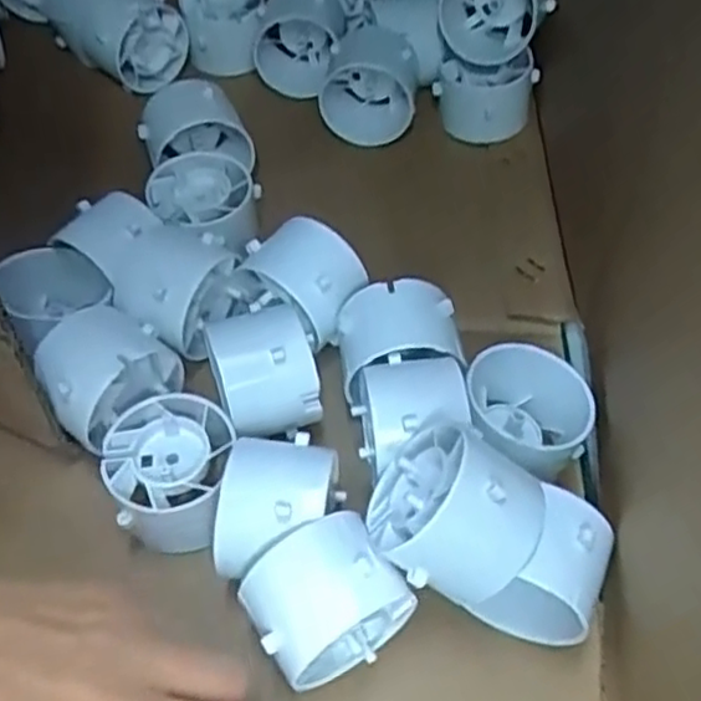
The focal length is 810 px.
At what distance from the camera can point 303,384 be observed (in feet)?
1.013

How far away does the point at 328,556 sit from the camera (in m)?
0.251

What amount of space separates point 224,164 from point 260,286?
0.232 ft

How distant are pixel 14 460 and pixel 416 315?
180 millimetres

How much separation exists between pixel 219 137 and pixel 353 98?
7.7 cm

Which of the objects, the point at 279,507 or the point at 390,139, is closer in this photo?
the point at 279,507

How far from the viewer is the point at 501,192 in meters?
0.423

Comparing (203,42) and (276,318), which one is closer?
(276,318)

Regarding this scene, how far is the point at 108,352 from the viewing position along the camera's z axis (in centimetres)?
30.3

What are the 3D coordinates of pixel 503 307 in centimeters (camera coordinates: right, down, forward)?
(7.3, -2.0, 38.4)

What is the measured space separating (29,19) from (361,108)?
23.1cm

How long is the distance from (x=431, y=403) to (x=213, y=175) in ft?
0.517

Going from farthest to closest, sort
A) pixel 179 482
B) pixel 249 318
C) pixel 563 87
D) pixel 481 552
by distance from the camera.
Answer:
pixel 563 87
pixel 249 318
pixel 179 482
pixel 481 552

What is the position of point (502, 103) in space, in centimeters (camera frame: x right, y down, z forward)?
(7.8, -12.6, 41.5)

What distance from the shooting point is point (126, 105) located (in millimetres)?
475

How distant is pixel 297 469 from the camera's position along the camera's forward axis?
0.277 meters

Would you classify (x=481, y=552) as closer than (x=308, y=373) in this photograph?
Yes

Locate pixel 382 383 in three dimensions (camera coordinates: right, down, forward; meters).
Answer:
(0.012, 0.012, 0.305)

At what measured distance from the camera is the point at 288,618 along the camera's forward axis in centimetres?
24.8

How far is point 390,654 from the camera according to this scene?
284mm

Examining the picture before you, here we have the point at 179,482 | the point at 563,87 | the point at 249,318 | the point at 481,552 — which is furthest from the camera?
the point at 563,87

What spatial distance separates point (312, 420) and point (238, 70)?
24.6 centimetres

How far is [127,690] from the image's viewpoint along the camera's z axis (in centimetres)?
21.8
